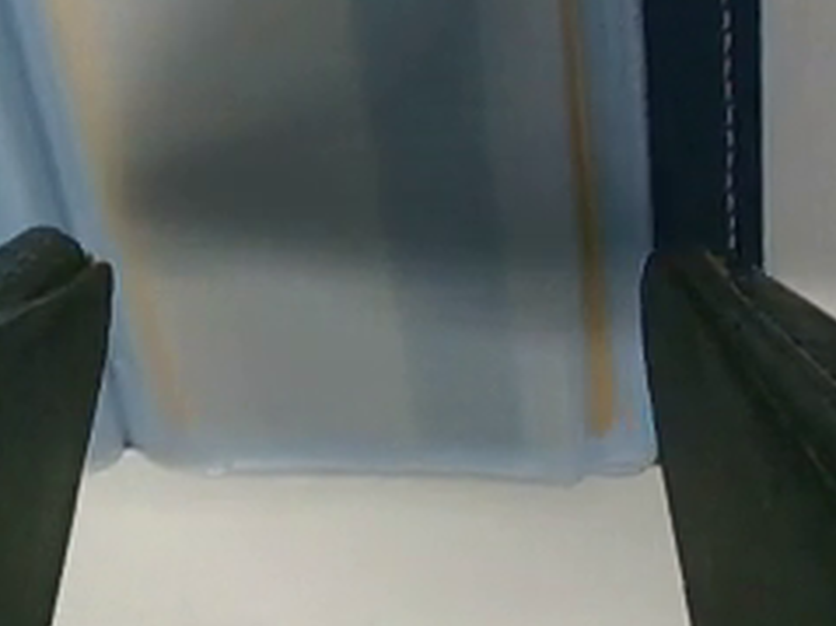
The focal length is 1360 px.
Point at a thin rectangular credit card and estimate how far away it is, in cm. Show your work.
Location: (334, 110)
Endpoints: (46, 124), (642, 82)
Size in the image = √((642 - 46)² + (124 - 82)²) = 597 px
Actual size ≈ 6.8 cm
Distance = focal length · actual size / size in the image = 1360 · 6.8 / 597 = 15.5 cm
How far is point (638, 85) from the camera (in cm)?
14.8
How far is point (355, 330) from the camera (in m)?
0.168
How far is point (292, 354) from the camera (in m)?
0.171
